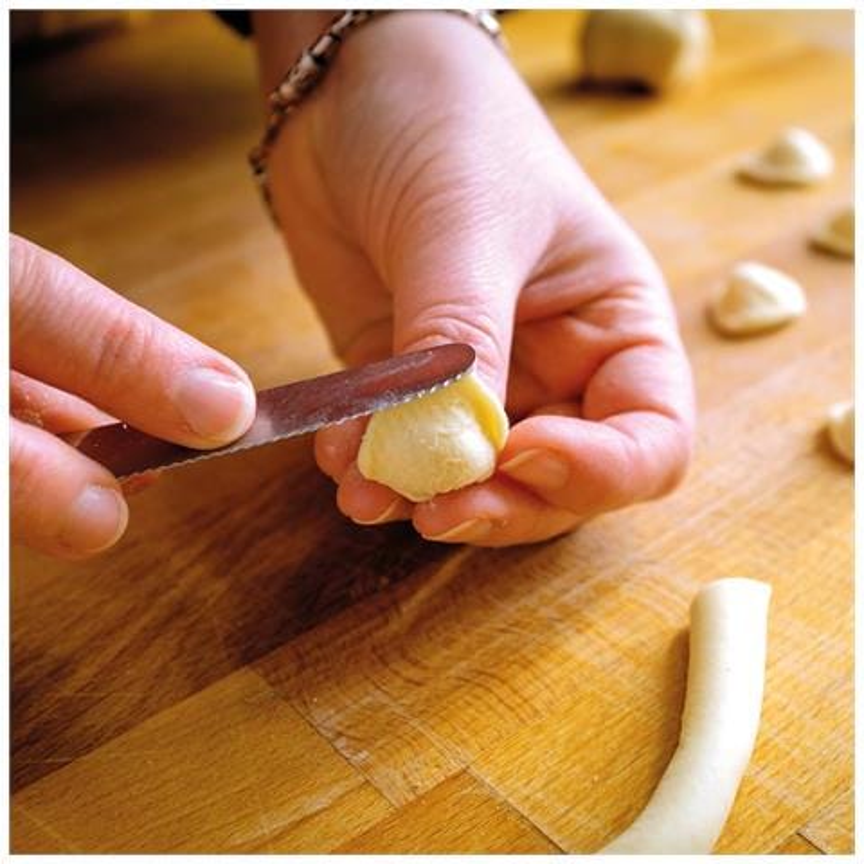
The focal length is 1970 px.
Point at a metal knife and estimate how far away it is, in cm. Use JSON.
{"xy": [288, 409], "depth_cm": 38.0}
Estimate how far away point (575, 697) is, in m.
0.413
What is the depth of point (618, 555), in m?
0.450
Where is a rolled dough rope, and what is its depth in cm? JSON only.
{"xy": [708, 722], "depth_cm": 39.7}
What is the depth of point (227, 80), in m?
0.696
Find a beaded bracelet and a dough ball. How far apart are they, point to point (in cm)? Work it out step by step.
Beaded bracelet: pixel (317, 72), depth: about 51.5 cm
Dough ball: pixel (436, 441), depth: about 39.8 cm
Difference across the image: about 10.1 cm
Depth difference = 51.5 - 39.8 = 11.7 cm
Distance = sqrt(difference across the image^2 + depth difference^2) = sqrt(10.1^2 + 11.7^2) = 15.5 cm
